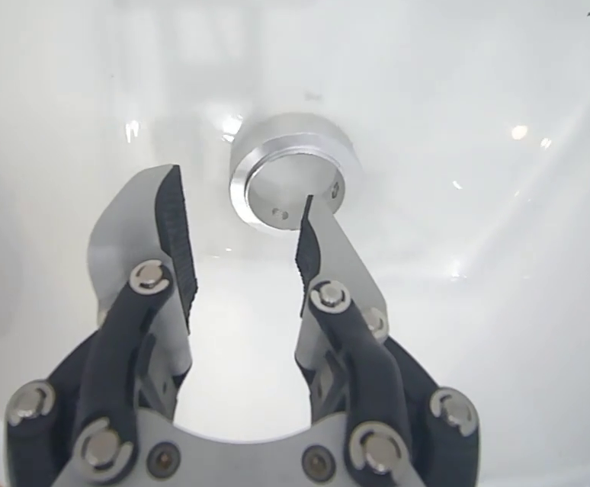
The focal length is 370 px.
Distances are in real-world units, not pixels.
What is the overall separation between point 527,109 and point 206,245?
13.6 cm

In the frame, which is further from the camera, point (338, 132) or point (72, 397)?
point (338, 132)

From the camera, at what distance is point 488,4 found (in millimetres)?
107

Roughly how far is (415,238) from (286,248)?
5.8cm

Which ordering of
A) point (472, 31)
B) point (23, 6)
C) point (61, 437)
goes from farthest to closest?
point (472, 31) → point (23, 6) → point (61, 437)

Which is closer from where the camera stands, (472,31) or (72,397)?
(72,397)

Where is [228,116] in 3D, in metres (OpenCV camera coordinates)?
(-0.023, -0.045, 0.123)

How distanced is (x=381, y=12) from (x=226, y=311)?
160 mm

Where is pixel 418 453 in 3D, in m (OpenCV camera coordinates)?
(0.023, 0.039, 0.074)

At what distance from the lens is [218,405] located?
28.9cm

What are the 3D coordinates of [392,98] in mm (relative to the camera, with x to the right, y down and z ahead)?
(33, -49, 125)

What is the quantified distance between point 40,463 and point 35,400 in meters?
0.012

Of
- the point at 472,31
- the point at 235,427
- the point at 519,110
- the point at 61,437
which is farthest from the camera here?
the point at 235,427

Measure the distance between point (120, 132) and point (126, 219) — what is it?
0.043 meters

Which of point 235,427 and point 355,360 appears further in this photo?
point 235,427

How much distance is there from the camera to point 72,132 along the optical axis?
0.389 ft

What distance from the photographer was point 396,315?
0.721 feet

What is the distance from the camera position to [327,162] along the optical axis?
0.439 feet

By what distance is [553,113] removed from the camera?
0.446 ft

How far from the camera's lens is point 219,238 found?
0.165m

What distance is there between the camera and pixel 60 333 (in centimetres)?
20.5

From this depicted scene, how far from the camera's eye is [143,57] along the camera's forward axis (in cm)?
10.5

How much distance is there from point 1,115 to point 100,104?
0.037 m
